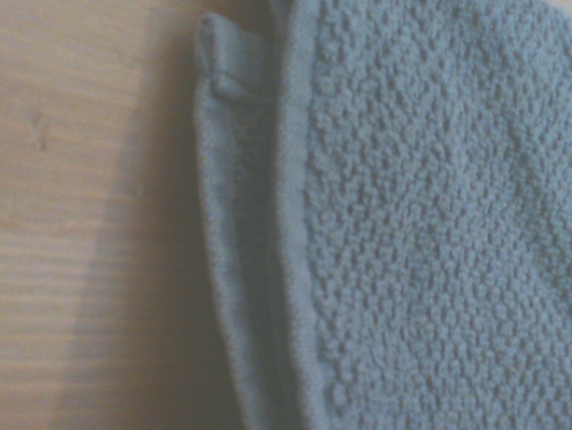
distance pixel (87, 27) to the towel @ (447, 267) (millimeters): 92
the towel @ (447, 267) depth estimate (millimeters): 150
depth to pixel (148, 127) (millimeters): 127
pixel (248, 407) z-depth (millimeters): 122
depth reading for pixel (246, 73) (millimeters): 134
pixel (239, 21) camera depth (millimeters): 143
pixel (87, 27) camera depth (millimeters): 121
